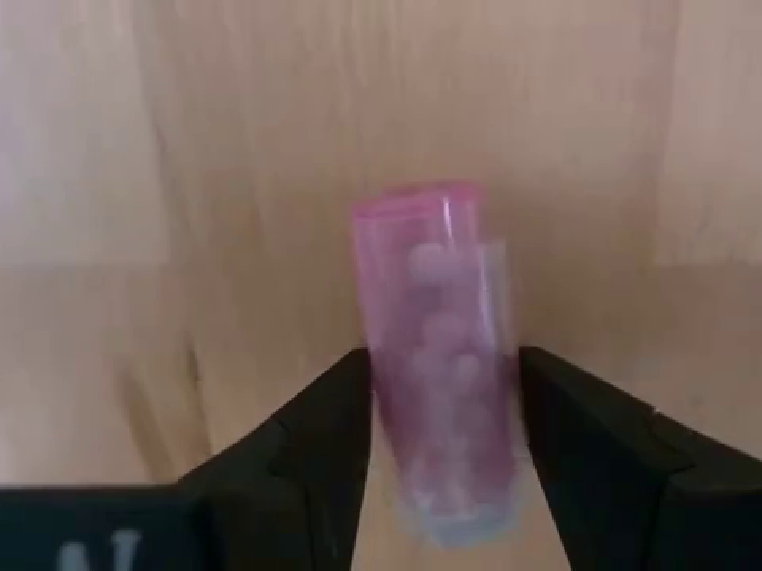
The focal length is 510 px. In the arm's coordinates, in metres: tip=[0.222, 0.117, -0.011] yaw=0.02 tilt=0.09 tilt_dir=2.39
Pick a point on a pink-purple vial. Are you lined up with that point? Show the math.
Pink-purple vial: pixel (431, 319)
Going straight down, the gripper lands at: (457, 374)
Error right in the image ≈ -0.006 m
Error up in the image ≈ 0.016 m
Image right, in the arm's axes = (cos(yaw), sin(yaw)) = (cos(0.02), sin(0.02)) = (1.000, 0.020)
Image up, in the arm's axes = (-sin(yaw), cos(yaw)) = (-0.020, 1.000)
Move = error right × image right + error up × image up = -0.006 × (1.000, 0.020) + 0.016 × (-0.020, 1.000) = (-0.006, 0.016) m
New position = tip + move = (0.222, 0.117) + (-0.006, 0.016) = (0.216, 0.133) m
Length of the move = √((-0.006)² + 0.016²) = 0.017 m
Lined up (within 0.02 m)? 0.017 < 0.02, so yes
